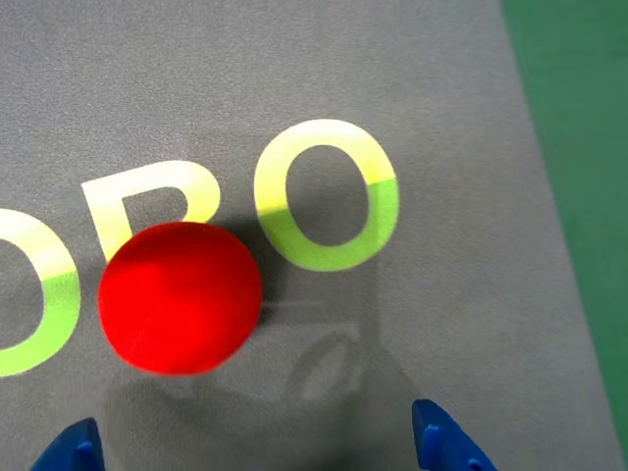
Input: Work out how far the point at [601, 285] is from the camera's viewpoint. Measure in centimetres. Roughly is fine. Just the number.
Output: 11
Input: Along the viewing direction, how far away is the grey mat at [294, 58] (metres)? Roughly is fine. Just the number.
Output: 0.10
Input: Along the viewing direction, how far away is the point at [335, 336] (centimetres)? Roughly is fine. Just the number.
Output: 10
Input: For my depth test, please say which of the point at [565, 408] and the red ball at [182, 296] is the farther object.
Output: point at [565, 408]
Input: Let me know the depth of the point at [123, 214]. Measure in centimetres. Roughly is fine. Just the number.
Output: 9
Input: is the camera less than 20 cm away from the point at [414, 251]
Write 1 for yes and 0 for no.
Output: 1
